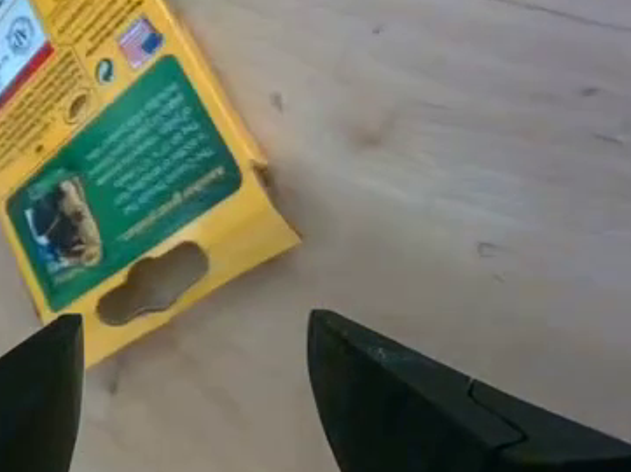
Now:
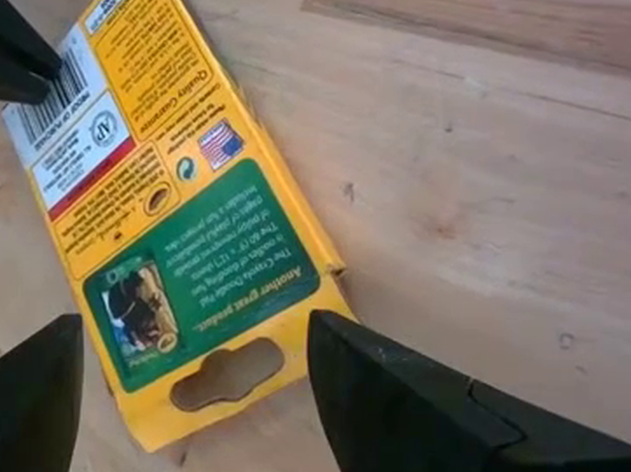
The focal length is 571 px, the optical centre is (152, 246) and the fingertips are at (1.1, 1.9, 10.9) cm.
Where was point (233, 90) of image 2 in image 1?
out of view
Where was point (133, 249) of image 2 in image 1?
[54, 161]
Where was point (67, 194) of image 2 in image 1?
out of view
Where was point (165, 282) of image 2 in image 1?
[87, 193]
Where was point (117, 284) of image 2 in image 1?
[40, 199]
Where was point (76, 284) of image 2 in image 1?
out of view
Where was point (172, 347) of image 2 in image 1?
[97, 260]
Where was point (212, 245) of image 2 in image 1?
[134, 150]
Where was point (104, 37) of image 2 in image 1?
out of view
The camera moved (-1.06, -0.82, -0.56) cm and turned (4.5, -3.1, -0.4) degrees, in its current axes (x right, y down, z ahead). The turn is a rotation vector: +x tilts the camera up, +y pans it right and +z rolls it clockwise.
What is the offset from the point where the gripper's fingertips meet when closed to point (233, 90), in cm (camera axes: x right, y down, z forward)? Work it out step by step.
In image 1: out of view, so can't triangulate
Estimated depth: about 13.0 cm
Right of the camera = (x - centre x) * depth / focal length = (233 - 152) * 13.0 / 571 = 1.8 cm
Down from the camera = (y - centre y) * depth / focal length = (90 - 246) * 13.0 / 571 = -3.6 cm
Offset = (right, down, depth) - fingertips = (1.8, -3.6, 13.0) - (1.1, 1.9, 10.9) = (0.7, -5.5, 2.1) cm
Would closing now pinch that exact spot? no
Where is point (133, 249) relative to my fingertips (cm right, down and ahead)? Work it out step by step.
In image 1: (54, 161)
Lens distortion: small
Without the rotation = (54, 161) rotated by (-4.5, 3.1, 0.4) degrees = (87, 206)
Parallax in x = 87 - 133 = -46 px
Pixels from centre = 87 - 152 = -65 px
Depth = (focal length * move right - pixels from centre * move ahead) / parallax = (571 * (-1.06) - (-65) * (-0.56)) / (-46) = (-605.26 - 36.4) / (-46) = -641.66 / (-46) = 13.9 cm
Right of the camera = (x - centre x) * depth / focal length = (133 - 152) * 13.9 / 571 = -0.5 cm
Down from the camera = (y - centre y) * depth / focal length = (249 - 246) * 13.9 / 571 = 0.1 cm
Offset = (right, down, depth) - fingertips = (-0.5, 0.1, 13.9) - (1.1, 1.9, 10.9) = (-1.6, -1.8, 3.0) cm
Would closing now pinch that exact spot? no
